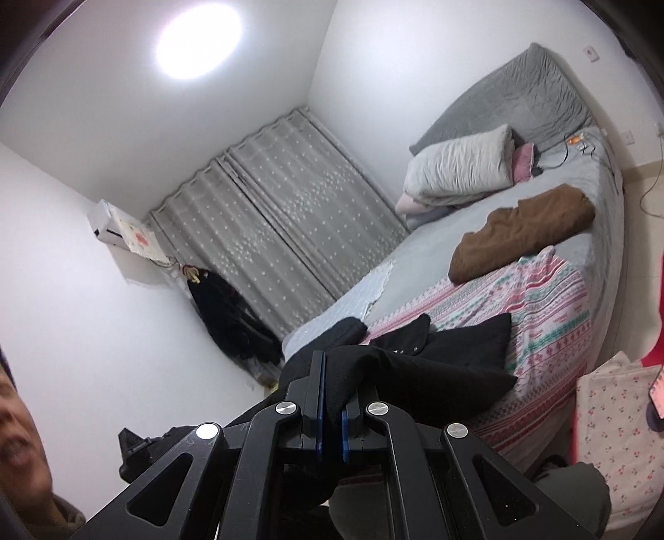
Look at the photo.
distance camera the point at 218,255
Use cm.
roughly 262 cm

Need depth of the brown garment from the camera. Use cm.
roughly 63 cm

Could you estimate how far the point at 128,191 is from the camera? Use cm.
roughly 181 cm

